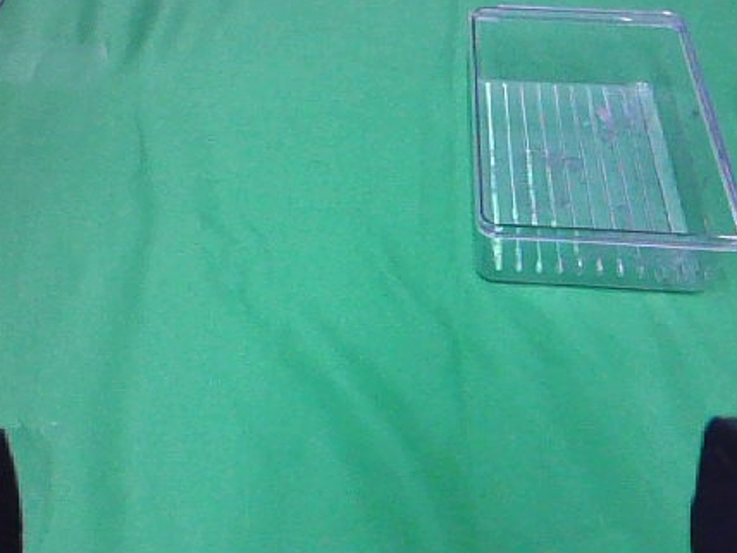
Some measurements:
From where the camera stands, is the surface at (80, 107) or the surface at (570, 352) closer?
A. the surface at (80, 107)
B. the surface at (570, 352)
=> B
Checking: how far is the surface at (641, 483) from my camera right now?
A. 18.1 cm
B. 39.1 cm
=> B
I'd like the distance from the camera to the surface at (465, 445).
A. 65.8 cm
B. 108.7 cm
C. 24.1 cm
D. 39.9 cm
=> D
